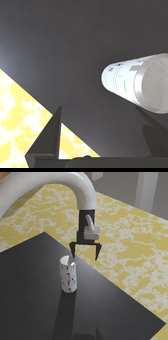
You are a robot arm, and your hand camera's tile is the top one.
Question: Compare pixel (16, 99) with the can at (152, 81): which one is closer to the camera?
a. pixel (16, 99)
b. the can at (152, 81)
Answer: b

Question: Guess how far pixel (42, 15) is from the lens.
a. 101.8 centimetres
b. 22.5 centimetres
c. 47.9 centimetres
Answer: b

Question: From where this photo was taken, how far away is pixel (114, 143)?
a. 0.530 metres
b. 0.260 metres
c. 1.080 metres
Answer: b

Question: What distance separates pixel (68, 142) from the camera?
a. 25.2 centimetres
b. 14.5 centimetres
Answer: a

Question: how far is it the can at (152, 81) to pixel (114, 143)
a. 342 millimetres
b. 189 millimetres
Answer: b

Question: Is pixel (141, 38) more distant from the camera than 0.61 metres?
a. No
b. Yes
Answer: a

